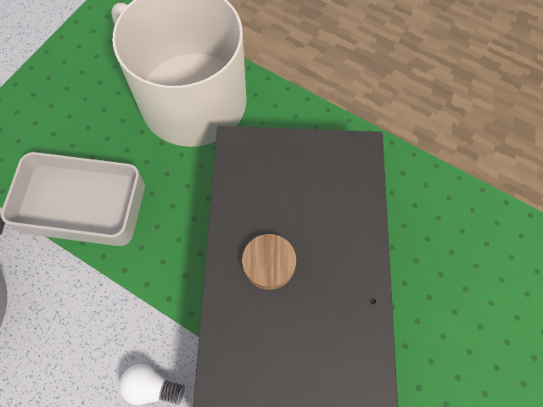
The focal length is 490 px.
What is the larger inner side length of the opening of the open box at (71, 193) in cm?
9 centimeters.

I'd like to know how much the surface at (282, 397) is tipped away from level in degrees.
0°.

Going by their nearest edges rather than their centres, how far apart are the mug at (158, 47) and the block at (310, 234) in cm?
2 centimeters.

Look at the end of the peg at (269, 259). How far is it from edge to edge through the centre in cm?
3 centimeters.

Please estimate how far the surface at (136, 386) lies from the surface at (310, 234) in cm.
15 centimeters.

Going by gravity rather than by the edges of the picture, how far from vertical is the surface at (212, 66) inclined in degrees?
90°.

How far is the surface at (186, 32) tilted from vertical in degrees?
0°.

